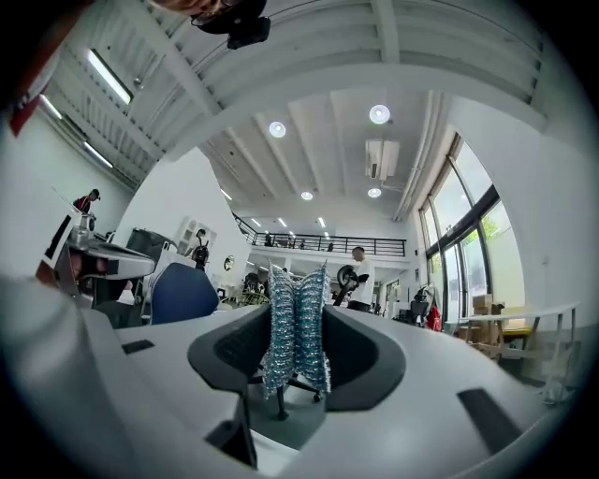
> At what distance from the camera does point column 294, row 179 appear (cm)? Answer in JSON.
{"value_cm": 674.3}
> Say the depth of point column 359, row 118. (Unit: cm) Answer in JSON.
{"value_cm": 336.5}
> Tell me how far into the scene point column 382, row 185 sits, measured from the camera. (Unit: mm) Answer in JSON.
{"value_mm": 4754}
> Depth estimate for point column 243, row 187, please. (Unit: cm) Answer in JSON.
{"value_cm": 762.9}
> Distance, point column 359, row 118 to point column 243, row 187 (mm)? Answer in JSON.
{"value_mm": 6666}
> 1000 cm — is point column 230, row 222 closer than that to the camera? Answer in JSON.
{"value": true}
